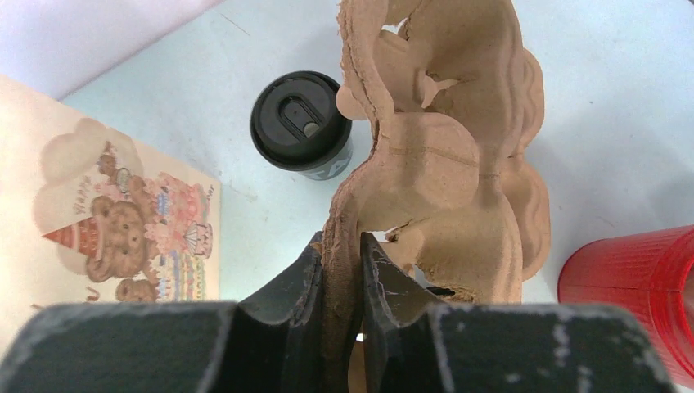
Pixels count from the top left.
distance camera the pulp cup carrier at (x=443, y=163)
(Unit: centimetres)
13.0 cm
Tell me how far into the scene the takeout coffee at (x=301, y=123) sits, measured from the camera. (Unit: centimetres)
28.8 cm
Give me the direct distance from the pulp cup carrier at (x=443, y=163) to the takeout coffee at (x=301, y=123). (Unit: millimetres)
181 mm
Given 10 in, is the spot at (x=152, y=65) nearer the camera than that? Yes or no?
No
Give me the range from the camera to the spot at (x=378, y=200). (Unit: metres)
0.125 m
